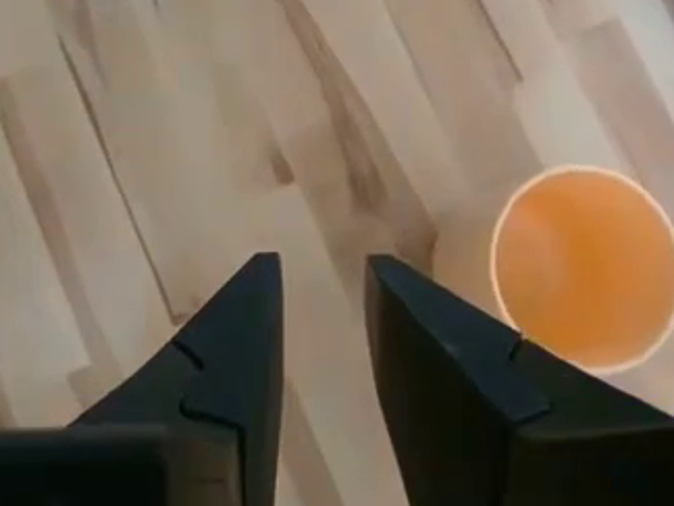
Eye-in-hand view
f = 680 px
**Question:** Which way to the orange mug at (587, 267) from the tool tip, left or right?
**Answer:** right

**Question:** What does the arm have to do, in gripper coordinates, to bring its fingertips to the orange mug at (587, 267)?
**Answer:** right 14.4 centimetres, down 10.9 centimetres, forward 20.3 centimetres

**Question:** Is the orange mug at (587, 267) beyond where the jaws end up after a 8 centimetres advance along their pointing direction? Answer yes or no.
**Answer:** yes

